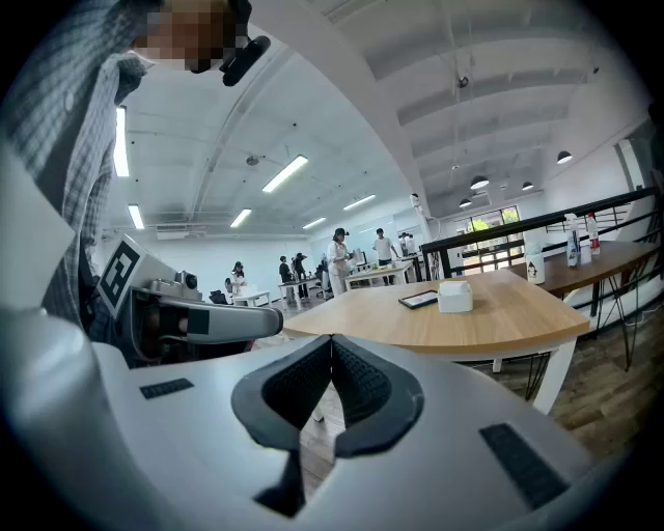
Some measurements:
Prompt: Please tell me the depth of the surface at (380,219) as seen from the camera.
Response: Maybe 5.76 meters.

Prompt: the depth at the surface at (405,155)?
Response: Around 1.88 meters.

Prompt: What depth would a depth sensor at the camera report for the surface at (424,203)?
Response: Close to 4.34 meters.

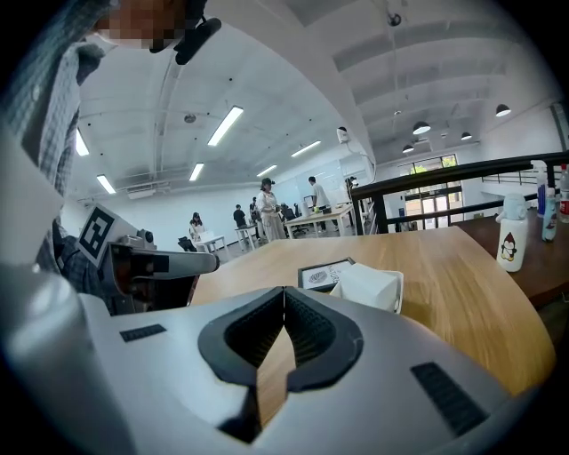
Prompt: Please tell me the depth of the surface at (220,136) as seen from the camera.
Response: Maybe 2.35 meters.

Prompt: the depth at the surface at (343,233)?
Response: Around 1.70 meters.

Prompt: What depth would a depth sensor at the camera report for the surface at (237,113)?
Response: Close to 1.87 meters.

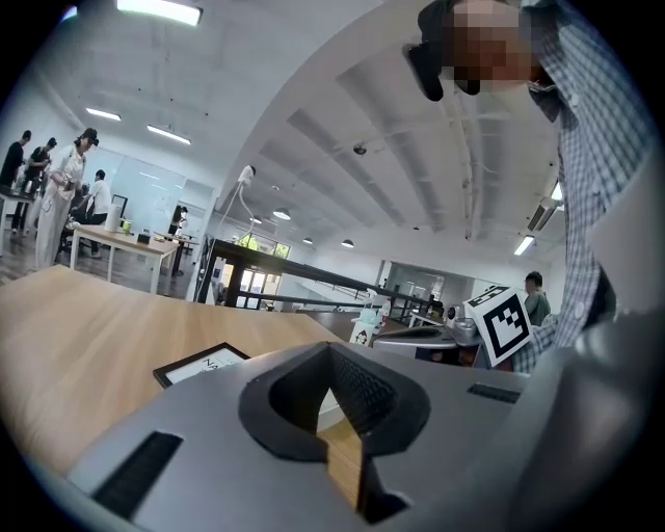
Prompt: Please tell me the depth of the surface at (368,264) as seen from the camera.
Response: Maybe 5.49 meters.

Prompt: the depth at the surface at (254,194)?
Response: Around 5.35 meters.

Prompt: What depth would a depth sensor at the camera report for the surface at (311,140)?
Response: Close to 2.72 meters.

